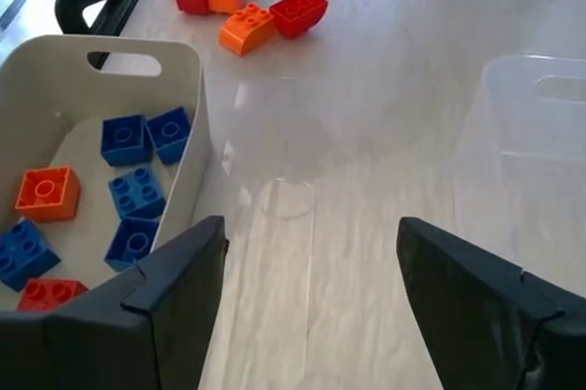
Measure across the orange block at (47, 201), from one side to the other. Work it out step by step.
Actual size ~ 3.7 cm
Opposite edges: (47, 169), (47, 220)
Size in pixels = 220 - 169 = 51 px
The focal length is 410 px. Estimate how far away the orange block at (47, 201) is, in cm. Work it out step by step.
Depth = focal length * actual size / size in pixels = 410 * 3.7 / 51 = 29.7 cm
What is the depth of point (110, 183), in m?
0.282
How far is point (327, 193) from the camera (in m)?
0.296
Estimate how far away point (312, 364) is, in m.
0.233
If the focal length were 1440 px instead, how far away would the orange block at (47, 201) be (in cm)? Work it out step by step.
Depth = focal length * actual size / size in pixels = 1440 * 3.7 / 51 = 104.5 cm
